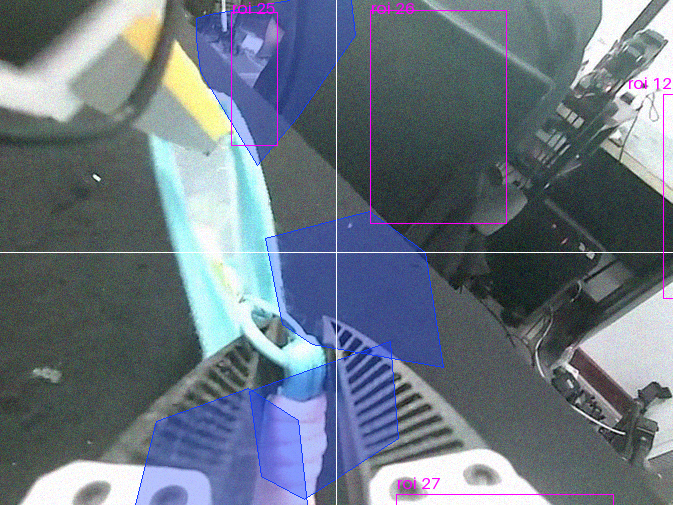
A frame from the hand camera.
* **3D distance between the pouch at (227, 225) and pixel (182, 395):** 0.060 m
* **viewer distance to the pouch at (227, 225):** 0.143 m
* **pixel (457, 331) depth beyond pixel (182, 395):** 0.352 m
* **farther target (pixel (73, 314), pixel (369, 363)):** pixel (73, 314)
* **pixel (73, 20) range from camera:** 0.091 m
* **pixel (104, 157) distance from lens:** 0.418 m
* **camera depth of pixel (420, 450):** 0.085 m
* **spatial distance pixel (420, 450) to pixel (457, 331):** 0.379 m
